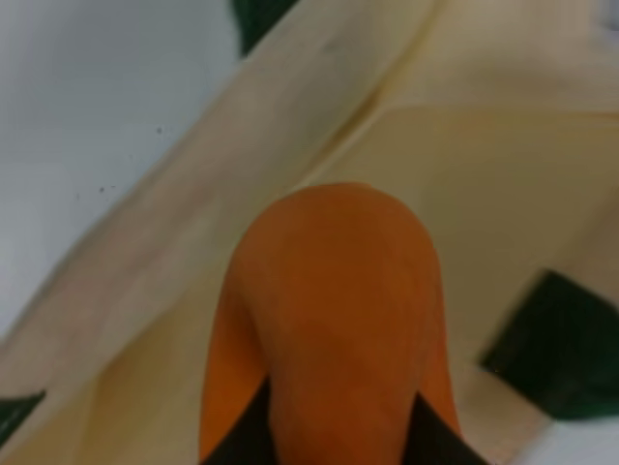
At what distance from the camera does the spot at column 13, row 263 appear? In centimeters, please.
29.5 cm
